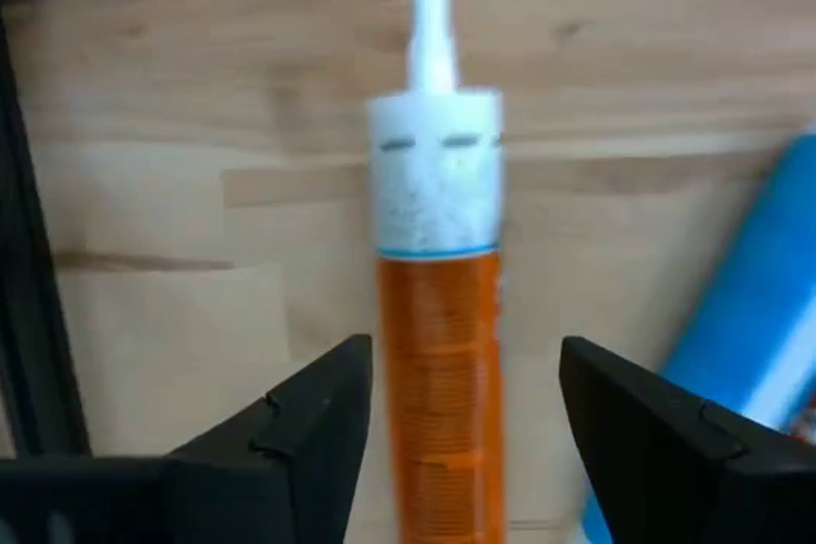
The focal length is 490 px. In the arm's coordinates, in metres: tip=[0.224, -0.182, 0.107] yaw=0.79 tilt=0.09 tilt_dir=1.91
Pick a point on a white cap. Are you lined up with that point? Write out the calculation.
White cap: pixel (438, 197)
Where the gripper would land: (454, 286)
Error right in the image ≈ -0.006 m
Error up in the image ≈ 0.030 m
Image right, in the arm's axes = (cos(yaw), sin(yaw)) = (cos(0.79), sin(0.79)) = (0.704, 0.710)
Image up, in the arm's axes = (-sin(yaw), cos(yaw)) = (-0.710, 0.704)
Move = error right × image right + error up × image up = -0.006 × (0.704, 0.710) + 0.030 × (-0.710, 0.704) = (-0.026, 0.017) m
Target = tip + move = (0.224, -0.182) + (-0.026, 0.017) = (0.198, -0.165) m
Length of the move = √((-0.026)² + 0.017²) = 0.031 m
Lined up (within 0.02 m)? 0.031 ≥ 0.02, so no
